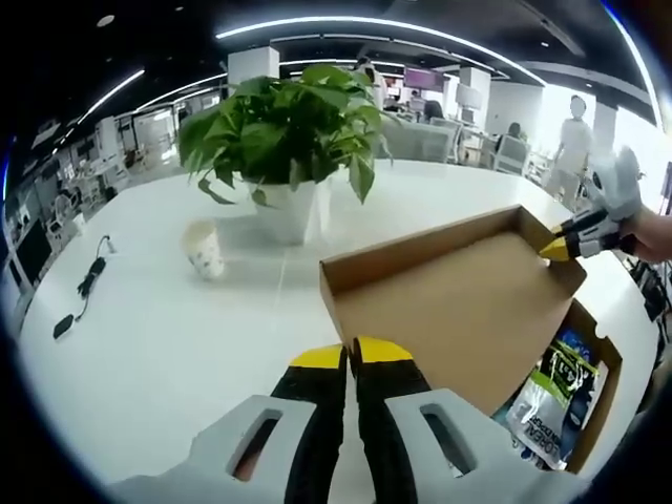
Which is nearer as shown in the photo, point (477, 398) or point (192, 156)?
point (477, 398)

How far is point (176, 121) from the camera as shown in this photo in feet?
12.838

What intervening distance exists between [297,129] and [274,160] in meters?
0.051

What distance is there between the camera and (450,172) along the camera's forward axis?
0.808 metres

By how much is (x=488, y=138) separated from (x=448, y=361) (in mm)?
3842

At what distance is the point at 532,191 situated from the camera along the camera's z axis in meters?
0.763

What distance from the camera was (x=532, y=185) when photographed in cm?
85.2

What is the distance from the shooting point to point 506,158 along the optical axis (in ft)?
7.327

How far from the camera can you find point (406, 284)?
18.2 cm

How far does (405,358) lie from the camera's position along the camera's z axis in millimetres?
86

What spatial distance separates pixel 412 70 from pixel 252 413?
3.562 metres

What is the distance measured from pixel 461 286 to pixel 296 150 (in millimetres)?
254

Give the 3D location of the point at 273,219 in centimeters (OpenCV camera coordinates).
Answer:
(-12.4, -4.1, 37.0)

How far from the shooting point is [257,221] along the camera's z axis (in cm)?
46.8

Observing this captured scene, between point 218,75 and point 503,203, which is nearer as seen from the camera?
point 503,203

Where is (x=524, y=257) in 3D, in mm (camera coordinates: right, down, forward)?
(221, 18, 210)

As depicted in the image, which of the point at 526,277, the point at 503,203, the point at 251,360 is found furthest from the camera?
the point at 503,203
